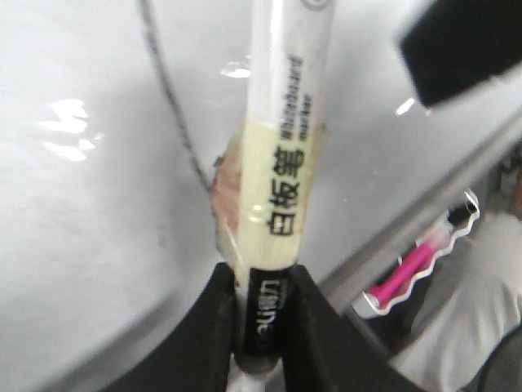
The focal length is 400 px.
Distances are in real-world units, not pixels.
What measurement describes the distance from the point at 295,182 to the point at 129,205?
0.065 m

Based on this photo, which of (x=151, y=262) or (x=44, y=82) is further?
(x=151, y=262)

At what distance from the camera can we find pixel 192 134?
14.5 cm

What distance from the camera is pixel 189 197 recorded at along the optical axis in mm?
150

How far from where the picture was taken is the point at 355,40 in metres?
0.187

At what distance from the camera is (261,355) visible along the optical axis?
10.5 cm

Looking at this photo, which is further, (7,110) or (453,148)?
(453,148)

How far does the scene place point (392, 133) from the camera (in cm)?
21.7

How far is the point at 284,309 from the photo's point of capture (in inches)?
3.93

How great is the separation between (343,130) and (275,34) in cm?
11.1

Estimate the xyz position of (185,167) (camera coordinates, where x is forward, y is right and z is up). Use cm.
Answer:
(14.6, -2.8, 0.4)

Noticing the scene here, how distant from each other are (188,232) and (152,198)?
0.021 meters

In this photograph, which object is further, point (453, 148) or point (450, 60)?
point (453, 148)

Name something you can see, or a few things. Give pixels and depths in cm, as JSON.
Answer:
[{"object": "pink marker", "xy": [403, 274], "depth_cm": 40.2}]

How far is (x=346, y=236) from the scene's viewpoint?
20.6cm

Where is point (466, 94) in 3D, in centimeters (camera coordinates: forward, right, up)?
(12.0, 6.0, 2.5)

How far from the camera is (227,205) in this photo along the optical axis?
119mm
